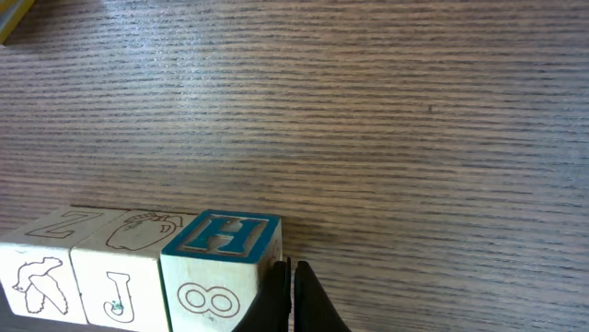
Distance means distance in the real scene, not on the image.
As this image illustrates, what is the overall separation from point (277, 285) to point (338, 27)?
0.073 meters

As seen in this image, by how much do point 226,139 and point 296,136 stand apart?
0.024 metres

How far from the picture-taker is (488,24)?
3.12 inches

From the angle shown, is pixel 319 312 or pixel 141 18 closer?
pixel 319 312

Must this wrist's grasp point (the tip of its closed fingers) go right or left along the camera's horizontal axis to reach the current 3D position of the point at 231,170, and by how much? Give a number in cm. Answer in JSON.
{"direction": "left", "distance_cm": 2.1}

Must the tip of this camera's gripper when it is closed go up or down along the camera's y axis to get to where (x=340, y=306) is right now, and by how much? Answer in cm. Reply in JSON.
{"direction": "down", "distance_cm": 2.0}

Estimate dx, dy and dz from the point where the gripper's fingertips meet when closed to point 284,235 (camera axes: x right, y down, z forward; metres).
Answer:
(-0.002, -0.009, 0.015)

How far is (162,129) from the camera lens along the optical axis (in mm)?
105

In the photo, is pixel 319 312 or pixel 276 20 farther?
pixel 276 20

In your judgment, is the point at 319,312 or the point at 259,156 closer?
the point at 319,312

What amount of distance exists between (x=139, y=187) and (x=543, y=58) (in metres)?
0.136

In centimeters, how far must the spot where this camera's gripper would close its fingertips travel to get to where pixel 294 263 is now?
1.8

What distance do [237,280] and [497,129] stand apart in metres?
0.086

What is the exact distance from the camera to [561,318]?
10.0 cm

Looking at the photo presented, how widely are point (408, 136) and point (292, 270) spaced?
64 mm

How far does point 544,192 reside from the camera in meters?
0.089

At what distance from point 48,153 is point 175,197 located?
0.181ft

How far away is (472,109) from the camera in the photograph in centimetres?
8.6

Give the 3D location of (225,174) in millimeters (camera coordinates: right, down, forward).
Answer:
(-23, 3, 106)

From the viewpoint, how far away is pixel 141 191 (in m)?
0.115

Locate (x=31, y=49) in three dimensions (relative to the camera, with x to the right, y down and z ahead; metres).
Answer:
(-0.092, -0.041, 0.105)

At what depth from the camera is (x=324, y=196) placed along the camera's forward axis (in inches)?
4.02

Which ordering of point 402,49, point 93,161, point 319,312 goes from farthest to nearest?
1. point 93,161
2. point 402,49
3. point 319,312

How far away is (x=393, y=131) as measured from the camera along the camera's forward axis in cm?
9.2

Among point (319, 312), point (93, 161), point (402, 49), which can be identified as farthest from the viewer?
point (93, 161)

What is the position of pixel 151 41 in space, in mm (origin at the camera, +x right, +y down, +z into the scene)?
(-46, -40, 96)

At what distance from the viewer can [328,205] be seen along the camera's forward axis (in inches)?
4.05
